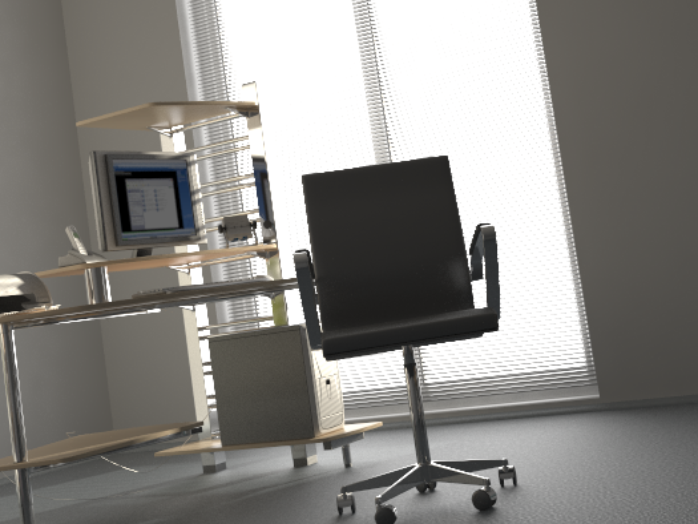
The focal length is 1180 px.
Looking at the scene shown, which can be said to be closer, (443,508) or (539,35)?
(443,508)

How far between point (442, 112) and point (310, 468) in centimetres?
183

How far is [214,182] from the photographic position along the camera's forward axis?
16.5ft

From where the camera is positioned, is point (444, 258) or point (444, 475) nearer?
point (444, 475)

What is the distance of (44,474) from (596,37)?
11.3 feet

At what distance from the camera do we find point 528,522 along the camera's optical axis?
3.04m

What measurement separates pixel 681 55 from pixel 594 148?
54 centimetres

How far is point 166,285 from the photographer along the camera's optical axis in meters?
6.29

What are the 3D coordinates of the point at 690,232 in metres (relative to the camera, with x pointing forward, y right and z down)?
(4.74, 1.40, -0.12)

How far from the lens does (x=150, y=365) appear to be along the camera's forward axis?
638 centimetres

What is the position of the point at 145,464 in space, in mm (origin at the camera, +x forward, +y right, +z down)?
(5760, -949, 948)

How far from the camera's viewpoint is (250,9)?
20.1 feet

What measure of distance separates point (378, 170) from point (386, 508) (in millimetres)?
1109

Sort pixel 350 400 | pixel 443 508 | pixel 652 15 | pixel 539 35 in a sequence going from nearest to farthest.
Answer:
pixel 443 508, pixel 652 15, pixel 539 35, pixel 350 400

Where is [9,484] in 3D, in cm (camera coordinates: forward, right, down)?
(585, -159, 104)

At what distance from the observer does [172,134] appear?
509 centimetres

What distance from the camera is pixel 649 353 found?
4.87 m

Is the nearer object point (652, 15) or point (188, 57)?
point (652, 15)

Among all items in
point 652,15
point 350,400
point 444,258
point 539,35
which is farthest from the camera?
point 350,400

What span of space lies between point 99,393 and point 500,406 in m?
2.33

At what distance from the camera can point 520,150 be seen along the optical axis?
520 cm

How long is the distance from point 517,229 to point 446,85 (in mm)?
771

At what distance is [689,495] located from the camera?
3028 millimetres
